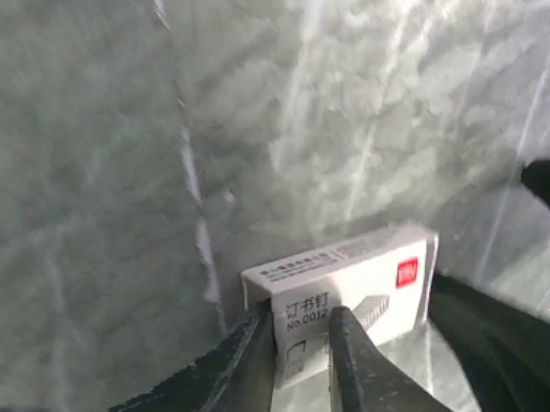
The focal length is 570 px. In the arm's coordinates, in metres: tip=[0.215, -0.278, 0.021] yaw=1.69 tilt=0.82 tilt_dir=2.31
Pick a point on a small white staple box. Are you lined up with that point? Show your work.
Small white staple box: at (377, 272)
Spot straight below the gripper: (302, 315)
Offset right in the picture: about 0.022 m
Offset up in the picture: about 0.007 m
Picture right, in the arm's axes = (cos(yaw), sin(yaw)) = (cos(1.69), sin(1.69)) = (-0.119, 0.993)
Picture up, in the arm's axes = (-sin(yaw), cos(yaw)) = (-0.993, -0.119)
Move = offset right * picture right + offset up * picture up = 0.022 * (-0.119, 0.993) + 0.007 * (-0.993, -0.119) = (-0.010, 0.021) m
New position = tip + move = (0.215, -0.278) + (-0.010, 0.021) = (0.205, -0.257) m
Length of the move = sqrt((-0.010)^2 + 0.021^2) = 0.023 m
Lined up (within 0.02 m)? 0.023 >= 0.02, so no
